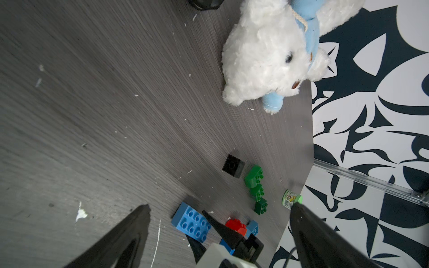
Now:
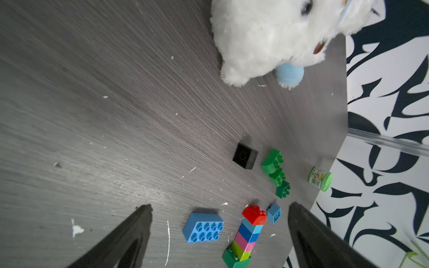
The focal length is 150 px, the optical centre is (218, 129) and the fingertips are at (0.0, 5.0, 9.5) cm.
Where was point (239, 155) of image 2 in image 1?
[229, 165]
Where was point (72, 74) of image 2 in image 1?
[117, 73]
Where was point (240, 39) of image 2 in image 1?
[245, 70]
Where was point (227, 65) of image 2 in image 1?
[229, 88]
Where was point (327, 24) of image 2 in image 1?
[301, 71]
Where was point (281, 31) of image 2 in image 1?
[273, 70]
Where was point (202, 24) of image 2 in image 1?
[214, 55]
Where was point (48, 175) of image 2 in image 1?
[74, 153]
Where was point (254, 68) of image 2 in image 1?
[250, 92]
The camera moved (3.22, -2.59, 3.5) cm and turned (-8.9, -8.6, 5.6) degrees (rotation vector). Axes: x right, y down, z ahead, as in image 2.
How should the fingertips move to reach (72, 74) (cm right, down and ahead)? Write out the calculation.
Match in image 1: (117, 73)
Lens distortion: small
With the camera's turn undone = (117, 73) rotated by (8.9, 8.6, -5.6) degrees = (136, 60)
Disparity in x = 136 - 72 = 64 px
Pixels from centre = 136 - 218 = -82 px
Depth = (focal length · move right - pixels from centre · move ahead) / disparity = (150 · 3.22 - (-82) · 3.5) / 64 = (483 - (-287)) / 64 = 770 / 64 = 12.0 cm
Right of the camera ≈ -11.7 cm
Down from the camera ≈ -4.1 cm
From the fingertips = (right, down, depth) - fingertips = (-11.7, -4.1, 12.0) - (0.0, 5.0, 9.5) = (-11.7, -9.1, 2.5) cm
Is that point where the fingertips would close? no
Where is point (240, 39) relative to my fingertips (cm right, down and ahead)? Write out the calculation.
Match in image 1: (245, 70)
Lens distortion: small
With the camera's turn undone = (245, 70) rotated by (8.9, 8.6, -5.6) degrees = (264, 34)
Disparity in x = 264 - 240 = 24 px
Pixels from centre = 264 - 218 = 46 px
Depth = (focal length · move right - pixels from centre · move ahead) / disparity = (150 · 3.22 - 46 · 3.5) / 24 = (483 - 161) / 24 = 322 / 24 = 13.4 cm
Right of the camera ≈ 2.0 cm
Down from the camera ≈ -7.5 cm
From the fingertips = (right, down, depth) - fingertips = (2.0, -7.5, 13.4) - (0.0, 5.0, 9.5) = (2.0, -12.5, 3.9) cm
Is that point where the fingertips would close? no
